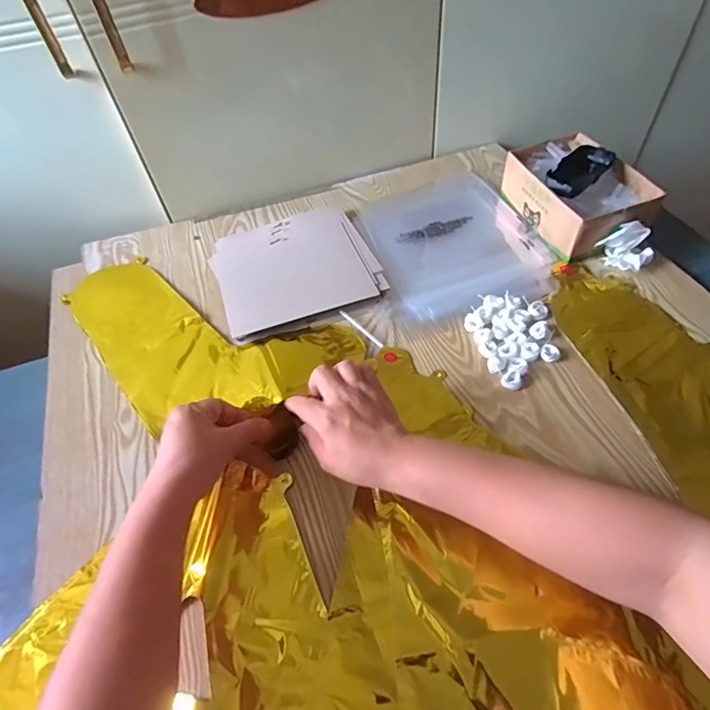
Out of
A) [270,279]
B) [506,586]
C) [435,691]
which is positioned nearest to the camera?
[435,691]

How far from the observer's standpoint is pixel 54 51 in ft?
1.79

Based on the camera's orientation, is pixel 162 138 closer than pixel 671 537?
No

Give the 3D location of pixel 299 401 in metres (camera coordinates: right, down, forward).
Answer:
(-0.054, 0.046, 0.452)

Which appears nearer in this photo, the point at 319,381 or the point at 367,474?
the point at 367,474

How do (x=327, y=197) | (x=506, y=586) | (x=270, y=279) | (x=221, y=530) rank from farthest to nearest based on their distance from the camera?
(x=327, y=197) > (x=270, y=279) > (x=221, y=530) > (x=506, y=586)

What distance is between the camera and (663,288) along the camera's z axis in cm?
59.9

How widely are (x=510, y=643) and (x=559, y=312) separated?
37.7 cm

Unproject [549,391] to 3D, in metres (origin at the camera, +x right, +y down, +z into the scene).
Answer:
(0.216, 0.040, 0.515)

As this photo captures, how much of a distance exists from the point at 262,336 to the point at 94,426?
0.22 meters

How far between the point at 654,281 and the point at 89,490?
2.352ft

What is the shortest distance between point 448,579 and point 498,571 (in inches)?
1.73

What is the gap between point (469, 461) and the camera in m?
0.36

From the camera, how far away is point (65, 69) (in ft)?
1.83

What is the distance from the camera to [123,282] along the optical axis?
0.65 metres

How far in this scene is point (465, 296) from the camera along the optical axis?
62.1cm

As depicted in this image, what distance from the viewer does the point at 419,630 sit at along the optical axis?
1.243 ft

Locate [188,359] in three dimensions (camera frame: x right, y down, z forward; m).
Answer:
(-0.207, 0.006, 0.577)

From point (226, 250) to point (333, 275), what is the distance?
0.548 ft

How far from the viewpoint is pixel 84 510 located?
0.46 meters

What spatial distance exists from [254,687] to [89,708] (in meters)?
0.15

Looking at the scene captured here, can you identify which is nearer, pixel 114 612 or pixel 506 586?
pixel 114 612

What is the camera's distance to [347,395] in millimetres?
419
